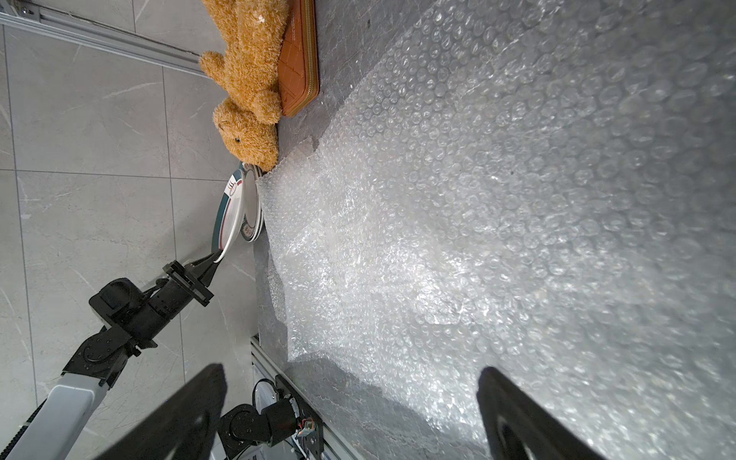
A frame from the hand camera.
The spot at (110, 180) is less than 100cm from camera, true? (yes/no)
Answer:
yes
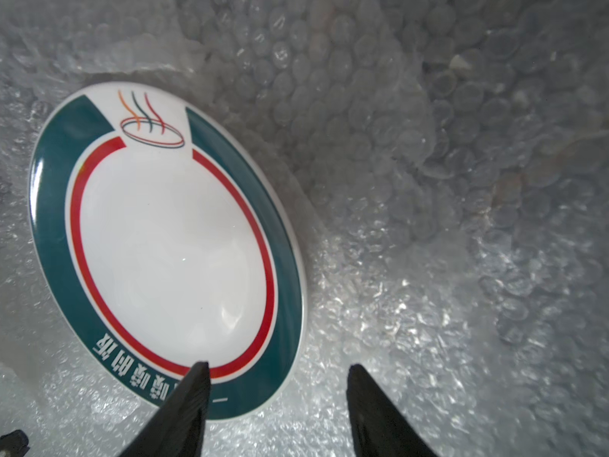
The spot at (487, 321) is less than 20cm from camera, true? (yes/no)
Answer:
yes
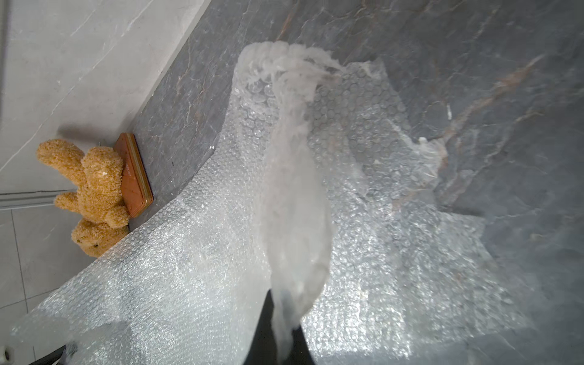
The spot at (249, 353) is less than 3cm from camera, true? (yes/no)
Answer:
no
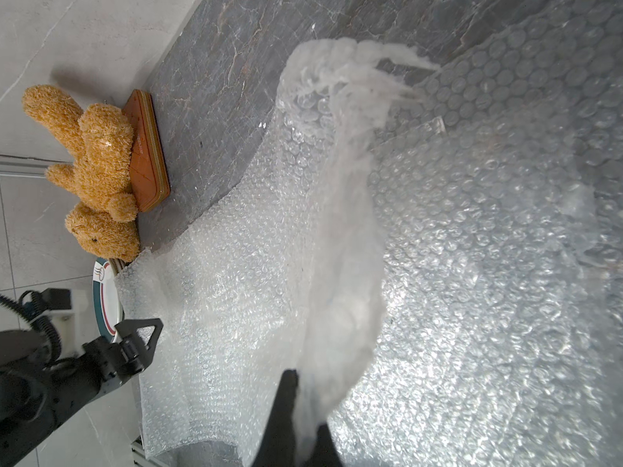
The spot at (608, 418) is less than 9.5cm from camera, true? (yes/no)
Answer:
no
